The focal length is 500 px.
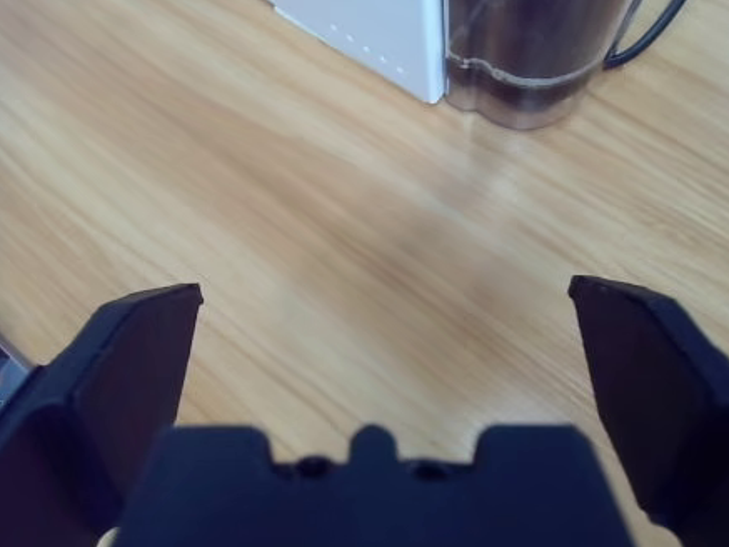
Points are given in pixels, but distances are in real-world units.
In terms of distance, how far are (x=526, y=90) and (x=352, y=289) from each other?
0.434 ft

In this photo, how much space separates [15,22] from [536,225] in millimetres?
377

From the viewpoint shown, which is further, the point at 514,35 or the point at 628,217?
the point at 628,217

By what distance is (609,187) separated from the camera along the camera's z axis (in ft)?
0.87

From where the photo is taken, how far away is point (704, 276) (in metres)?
0.25

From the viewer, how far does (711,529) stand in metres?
0.07

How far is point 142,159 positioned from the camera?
317 millimetres

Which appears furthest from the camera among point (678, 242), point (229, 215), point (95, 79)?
point (95, 79)

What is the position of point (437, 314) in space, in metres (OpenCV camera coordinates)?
(0.040, 0.022, 0.268)

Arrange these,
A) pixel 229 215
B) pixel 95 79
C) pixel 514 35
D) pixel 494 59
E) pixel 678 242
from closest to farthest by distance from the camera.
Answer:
pixel 514 35
pixel 494 59
pixel 678 242
pixel 229 215
pixel 95 79

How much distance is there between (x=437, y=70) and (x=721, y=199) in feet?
0.53

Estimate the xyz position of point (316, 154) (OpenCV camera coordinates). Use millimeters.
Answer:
(-28, -70, 298)

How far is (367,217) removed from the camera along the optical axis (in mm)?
285

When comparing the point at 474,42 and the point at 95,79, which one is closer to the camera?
the point at 474,42

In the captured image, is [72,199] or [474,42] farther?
[72,199]

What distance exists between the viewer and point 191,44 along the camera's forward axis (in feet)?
1.07

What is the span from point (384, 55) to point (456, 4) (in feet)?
0.23

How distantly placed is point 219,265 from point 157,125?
102mm

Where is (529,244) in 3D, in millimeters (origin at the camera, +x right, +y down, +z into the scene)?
(89, -15, 267)

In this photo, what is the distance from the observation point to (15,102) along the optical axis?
0.34 m

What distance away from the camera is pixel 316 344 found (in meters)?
0.28

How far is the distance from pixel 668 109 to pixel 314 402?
248 millimetres

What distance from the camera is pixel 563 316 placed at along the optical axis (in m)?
0.26
